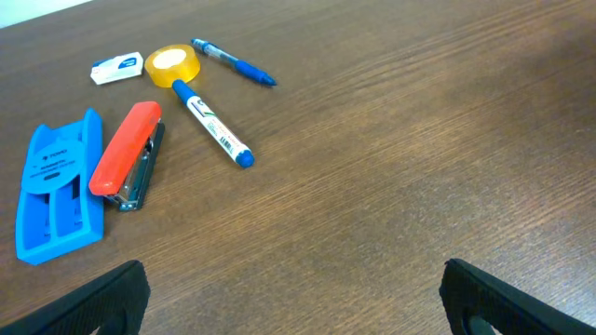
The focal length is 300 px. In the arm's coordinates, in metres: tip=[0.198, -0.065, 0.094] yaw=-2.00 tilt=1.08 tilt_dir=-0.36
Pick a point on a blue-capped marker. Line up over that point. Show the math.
Blue-capped marker: at (237, 149)
Where the gripper would land: (316, 326)
Gap right in the picture ≈ -0.061 m
Gap up in the picture ≈ 0.129 m
Picture right, in the arm's axes = (cos(yaw), sin(yaw)) = (cos(-2.00), sin(-2.00)) = (-0.416, -0.909)
Picture up, in the arm's axes = (-sin(yaw), cos(yaw)) = (0.909, -0.416)
Move = gap right · picture right + gap up · picture up = -0.061 · (-0.416, -0.909) + 0.129 · (0.909, -0.416) = (0.143, 0.002) m
Goal = tip + move = (0.198, -0.065) + (0.143, 0.002) = (0.341, -0.063) m
Length of the move = √(0.143² + 0.002²) = 0.143 m
Already lined up (within 0.02 m)? 0.143 ≥ 0.02, so no
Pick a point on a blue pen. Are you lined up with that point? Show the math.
Blue pen: at (208, 47)
Where the gripper would land: (316, 326)
Gap right in the picture ≈ -0.119 m
Gap up in the picture ≈ 0.288 m
Picture right, in the arm's axes = (cos(yaw), sin(yaw)) = (cos(-2.00), sin(-2.00)) = (-0.416, -0.909)
Picture up, in the arm's axes = (-sin(yaw), cos(yaw)) = (0.909, -0.416)
Move = gap right · picture right + gap up · picture up = -0.119 · (-0.416, -0.909) + 0.288 · (0.909, -0.416) = (0.311, -0.012) m
Goal = tip + move = (0.198, -0.065) + (0.311, -0.012) = (0.509, -0.077) m
Length of the move = √(0.311² + (-0.012)²) = 0.311 m
Lined up (within 0.02 m)? 0.311 ≥ 0.02, so no
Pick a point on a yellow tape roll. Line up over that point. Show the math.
Yellow tape roll: at (172, 64)
Where the gripper would land: (316, 326)
Gap right in the picture ≈ -0.145 m
Gap up in the picture ≈ 0.246 m
Picture right, in the arm's axes = (cos(yaw), sin(yaw)) = (cos(-2.00), sin(-2.00)) = (-0.416, -0.909)
Picture up, in the arm's axes = (-sin(yaw), cos(yaw)) = (0.909, -0.416)
Move = gap right · picture right + gap up · picture up = -0.145 · (-0.416, -0.909) + 0.246 · (0.909, -0.416) = (0.284, 0.029) m
Goal = tip + move = (0.198, -0.065) + (0.284, 0.029) = (0.482, -0.036) m
Length of the move = √(0.284² + 0.029²) = 0.285 m
Already lined up (within 0.02 m)? 0.285 ≥ 0.02, so no
